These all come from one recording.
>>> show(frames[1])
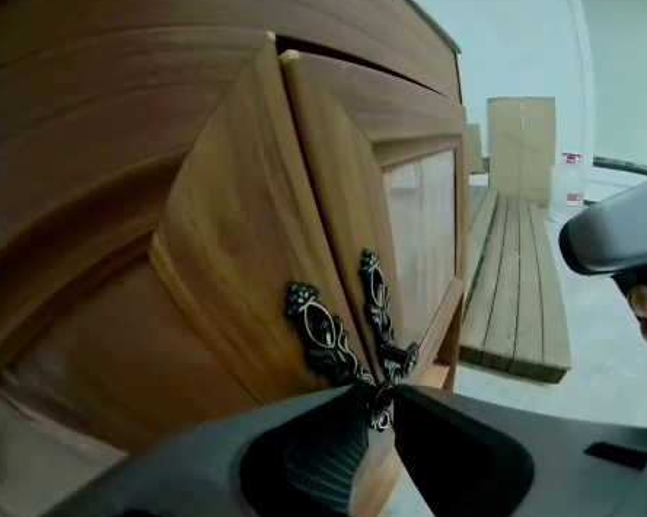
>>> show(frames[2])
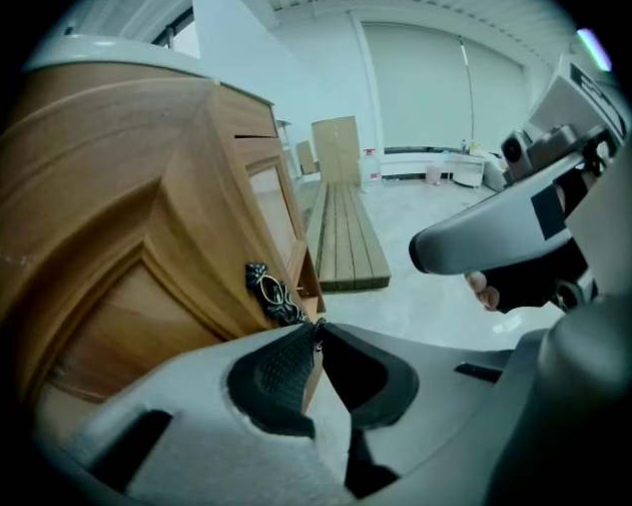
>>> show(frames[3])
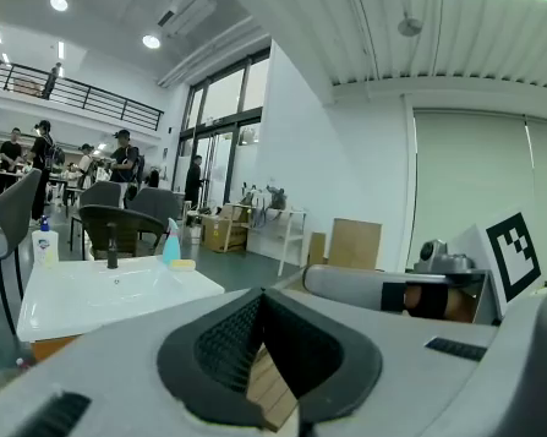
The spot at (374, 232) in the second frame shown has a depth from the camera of 91.3 cm.
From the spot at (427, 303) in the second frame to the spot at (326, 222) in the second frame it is 83.5 cm.
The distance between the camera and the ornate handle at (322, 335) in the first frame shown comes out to 9.7 cm.
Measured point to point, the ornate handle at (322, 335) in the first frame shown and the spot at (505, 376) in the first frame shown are 68.1 cm apart.
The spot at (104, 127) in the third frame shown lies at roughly 363.3 cm from the camera.
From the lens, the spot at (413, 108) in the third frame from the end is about 11.8 cm away.
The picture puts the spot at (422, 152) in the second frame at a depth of 172.8 cm.
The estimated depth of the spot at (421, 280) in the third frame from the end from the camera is 17.8 cm.
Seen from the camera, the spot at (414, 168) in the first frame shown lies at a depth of 14.1 cm.
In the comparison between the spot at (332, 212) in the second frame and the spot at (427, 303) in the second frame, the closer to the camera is the spot at (427, 303) in the second frame.
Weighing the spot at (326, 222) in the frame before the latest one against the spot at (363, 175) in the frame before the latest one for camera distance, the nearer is the spot at (326, 222) in the frame before the latest one.
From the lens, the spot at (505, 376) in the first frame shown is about 43.4 cm away.
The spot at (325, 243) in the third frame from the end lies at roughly 8.4 cm from the camera.
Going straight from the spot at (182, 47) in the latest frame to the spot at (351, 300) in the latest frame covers 634.5 cm.
